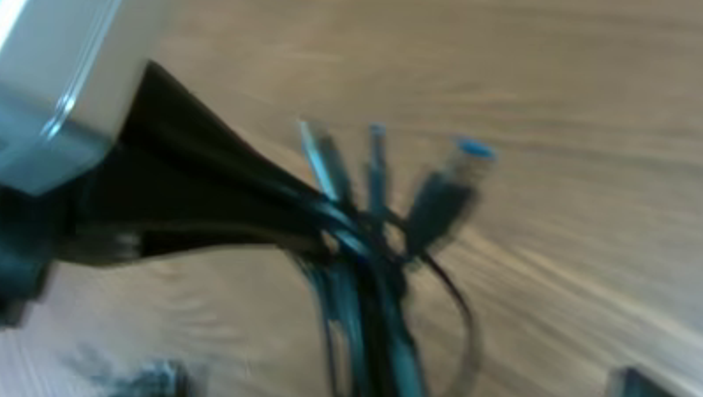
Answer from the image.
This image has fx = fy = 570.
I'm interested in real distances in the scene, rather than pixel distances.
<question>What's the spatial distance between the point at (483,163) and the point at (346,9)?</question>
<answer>33.0 centimeters</answer>
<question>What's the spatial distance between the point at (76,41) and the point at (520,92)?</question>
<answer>40.0 centimeters</answer>
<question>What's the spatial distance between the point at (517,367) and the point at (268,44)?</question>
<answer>53.6 centimeters</answer>
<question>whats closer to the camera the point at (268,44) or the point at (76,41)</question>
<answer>the point at (76,41)</answer>
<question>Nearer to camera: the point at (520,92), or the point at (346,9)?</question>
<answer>the point at (520,92)</answer>
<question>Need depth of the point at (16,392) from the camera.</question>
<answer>63.0 centimeters</answer>
